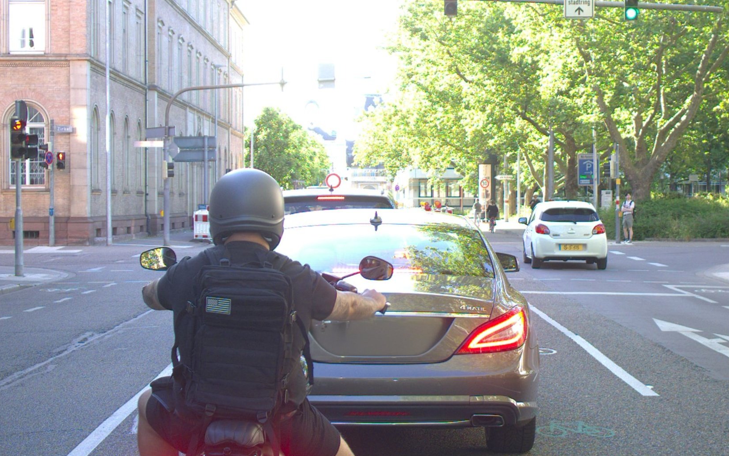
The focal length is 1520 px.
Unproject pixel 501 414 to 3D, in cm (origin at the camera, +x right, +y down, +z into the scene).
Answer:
(71, 97, 790)

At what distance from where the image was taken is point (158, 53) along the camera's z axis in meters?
60.4

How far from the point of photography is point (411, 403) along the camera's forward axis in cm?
784

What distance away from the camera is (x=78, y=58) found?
159 ft

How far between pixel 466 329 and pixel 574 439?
2.03m

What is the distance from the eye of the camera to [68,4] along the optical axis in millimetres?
48424

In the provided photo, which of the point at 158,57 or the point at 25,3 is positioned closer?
the point at 25,3

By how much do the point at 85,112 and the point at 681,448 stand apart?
4080cm

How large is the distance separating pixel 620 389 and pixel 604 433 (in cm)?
233

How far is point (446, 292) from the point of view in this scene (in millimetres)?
8062

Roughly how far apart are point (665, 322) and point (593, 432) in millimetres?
9447

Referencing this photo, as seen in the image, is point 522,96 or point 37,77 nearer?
point 37,77

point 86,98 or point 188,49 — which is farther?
point 188,49

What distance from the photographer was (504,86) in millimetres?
70144

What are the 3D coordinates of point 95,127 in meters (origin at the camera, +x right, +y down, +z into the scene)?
(-8.57, -3.18, 48.40)

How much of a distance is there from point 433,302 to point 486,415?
65cm

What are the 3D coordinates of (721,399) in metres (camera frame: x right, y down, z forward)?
(2.73, 1.31, 11.58)

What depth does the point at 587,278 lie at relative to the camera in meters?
28.6

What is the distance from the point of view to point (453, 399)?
309 inches

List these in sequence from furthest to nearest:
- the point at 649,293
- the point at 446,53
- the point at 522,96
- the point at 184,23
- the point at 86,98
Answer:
the point at 446,53
the point at 522,96
the point at 184,23
the point at 86,98
the point at 649,293

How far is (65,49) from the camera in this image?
48422 millimetres

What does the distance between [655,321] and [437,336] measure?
1175 cm

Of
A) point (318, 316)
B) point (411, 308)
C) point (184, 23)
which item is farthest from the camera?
point (184, 23)
